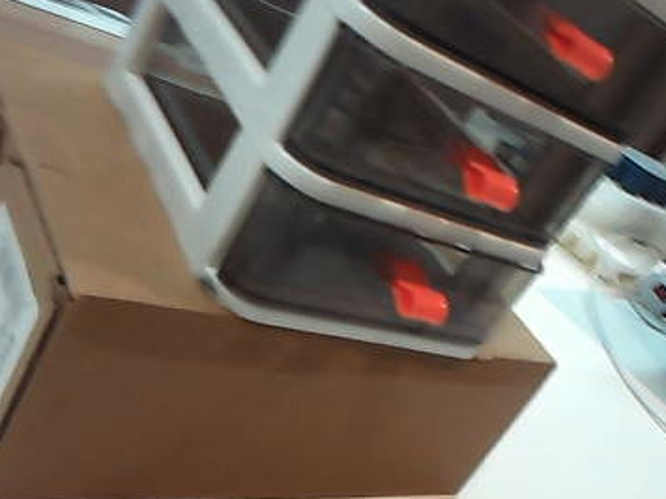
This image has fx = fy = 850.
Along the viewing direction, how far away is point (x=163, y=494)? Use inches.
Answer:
The depth is 13 in.
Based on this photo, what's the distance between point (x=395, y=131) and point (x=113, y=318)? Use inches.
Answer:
Around 4 in, point to point.
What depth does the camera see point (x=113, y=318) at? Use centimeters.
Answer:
Roughly 27 cm.
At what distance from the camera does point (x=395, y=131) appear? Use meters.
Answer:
0.28 m or so.
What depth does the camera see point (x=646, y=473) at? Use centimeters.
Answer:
Close to 57 cm.
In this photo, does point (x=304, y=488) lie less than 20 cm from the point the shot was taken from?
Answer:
no
